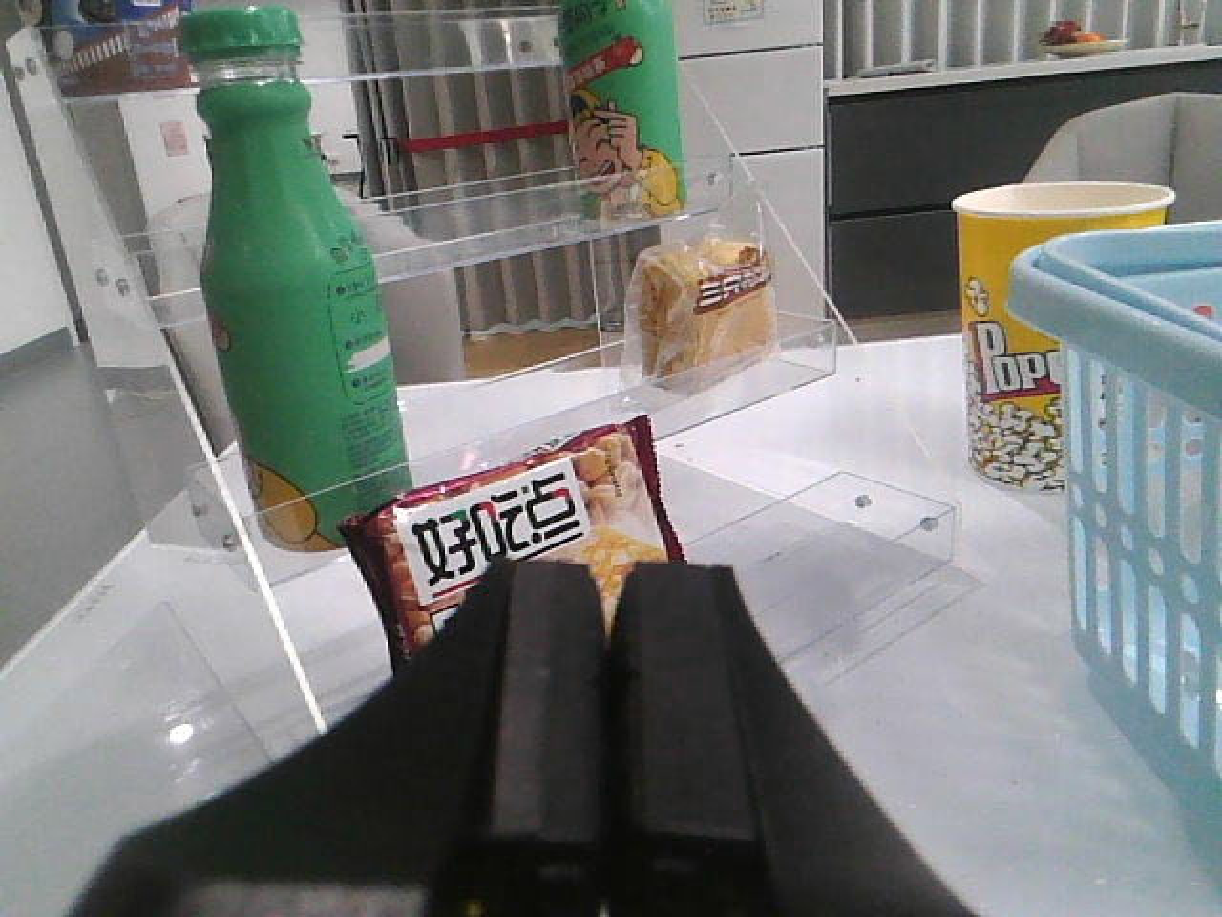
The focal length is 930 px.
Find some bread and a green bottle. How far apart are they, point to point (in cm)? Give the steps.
Bread: at (705, 308), depth ~ 48.7 cm
Green bottle: at (296, 325), depth ~ 35.3 cm
Gap across the image ~ 16.9 cm
Depth gap = 48.7 - 35.3 = 13.4 cm
Distance = sqrt(gap across the image**2 + depth gap**2) = sqrt(16.9**2 + 13.4**2) = 21.6 cm
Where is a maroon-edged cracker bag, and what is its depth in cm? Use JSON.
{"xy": [526, 537], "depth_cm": 37.5}
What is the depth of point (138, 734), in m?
0.446
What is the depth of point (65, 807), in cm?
40.1
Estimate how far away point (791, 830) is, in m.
0.070
